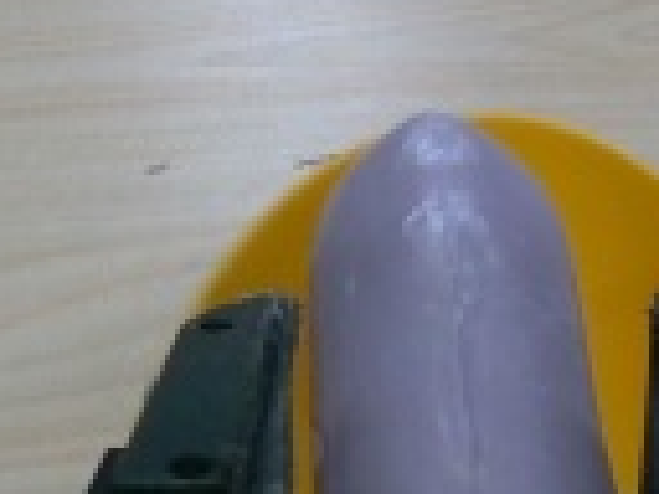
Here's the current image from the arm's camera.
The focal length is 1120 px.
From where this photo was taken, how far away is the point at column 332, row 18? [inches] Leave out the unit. 11.1
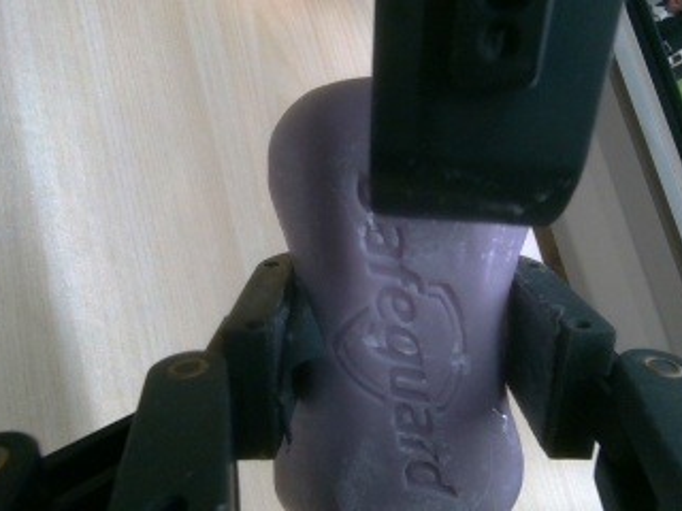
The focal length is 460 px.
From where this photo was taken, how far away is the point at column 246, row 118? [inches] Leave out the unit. 9.9
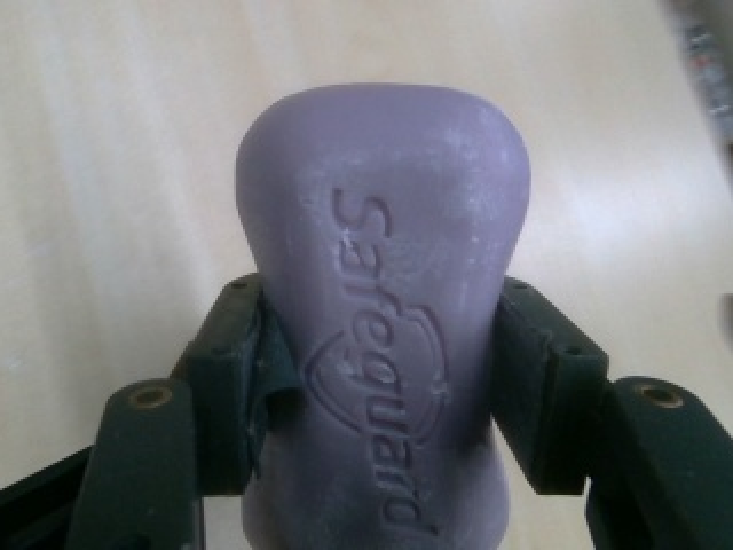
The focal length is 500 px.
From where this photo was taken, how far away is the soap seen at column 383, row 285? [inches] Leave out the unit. 2.7
